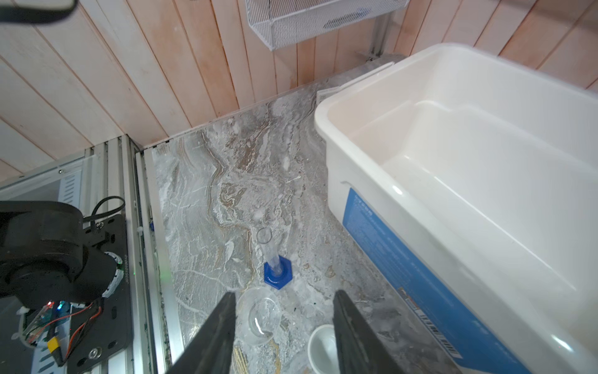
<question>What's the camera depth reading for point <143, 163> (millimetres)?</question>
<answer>473</answer>
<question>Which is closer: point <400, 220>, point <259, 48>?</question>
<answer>point <400, 220></answer>
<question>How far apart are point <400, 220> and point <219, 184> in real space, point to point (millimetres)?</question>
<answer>311</answer>
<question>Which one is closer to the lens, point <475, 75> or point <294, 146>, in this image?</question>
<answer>point <475, 75></answer>
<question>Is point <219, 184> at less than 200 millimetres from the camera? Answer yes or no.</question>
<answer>No</answer>
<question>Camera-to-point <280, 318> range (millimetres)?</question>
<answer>268</answer>
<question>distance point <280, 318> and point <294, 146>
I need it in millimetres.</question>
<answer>286</answer>
